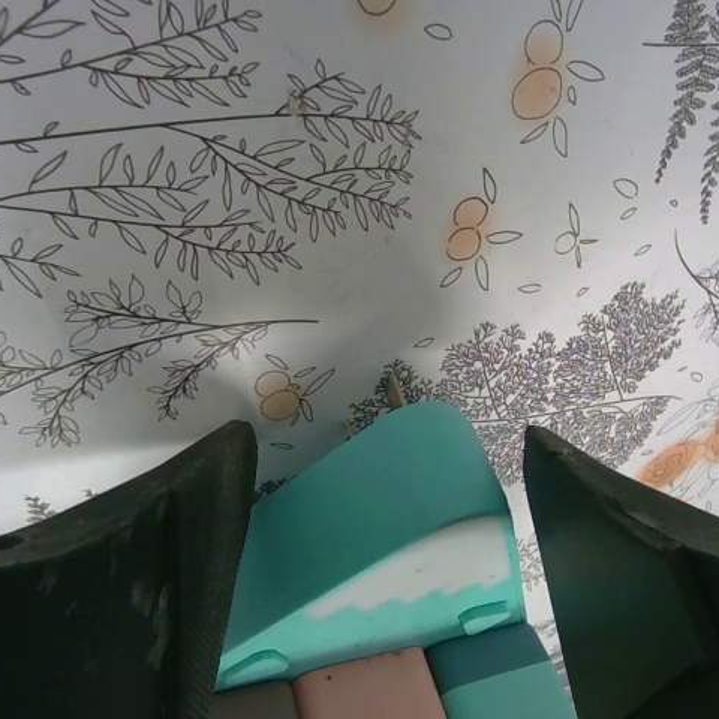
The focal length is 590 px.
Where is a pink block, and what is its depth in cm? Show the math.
Position in the image: (390, 685)
Edge pixels: (294, 683), (433, 683)
Apparent size = 433 - 294 = 139 px
True size ≈ 3.8 cm
Distance from the camera = focal length × true size / apparent size = 590 × 3.8 / 139 = 16.1 cm
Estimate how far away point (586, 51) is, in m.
0.128
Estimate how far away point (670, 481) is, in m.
0.259
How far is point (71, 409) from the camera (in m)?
0.130
